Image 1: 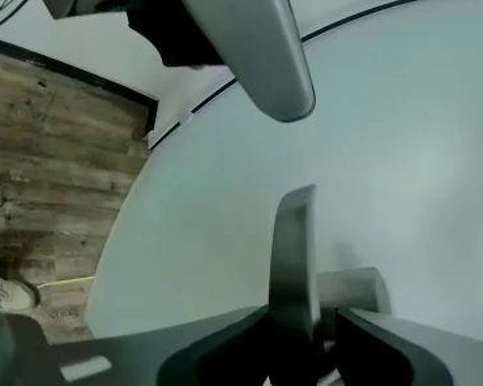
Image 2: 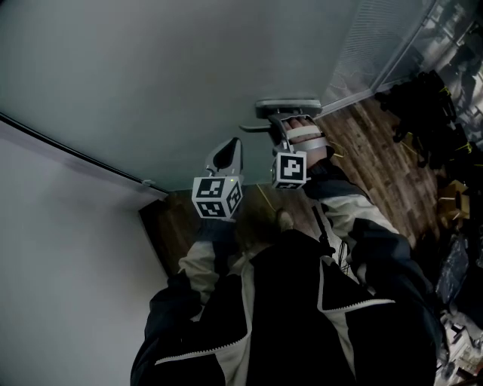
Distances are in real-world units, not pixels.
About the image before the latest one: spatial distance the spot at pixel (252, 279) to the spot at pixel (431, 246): 46 centimetres.
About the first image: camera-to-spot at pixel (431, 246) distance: 25 centimetres.
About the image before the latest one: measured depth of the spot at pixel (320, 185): 45 centimetres.
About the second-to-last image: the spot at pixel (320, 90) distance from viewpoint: 52 centimetres.
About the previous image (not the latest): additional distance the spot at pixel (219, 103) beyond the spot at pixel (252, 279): 30 centimetres.
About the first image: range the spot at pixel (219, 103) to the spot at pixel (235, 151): 29 centimetres.
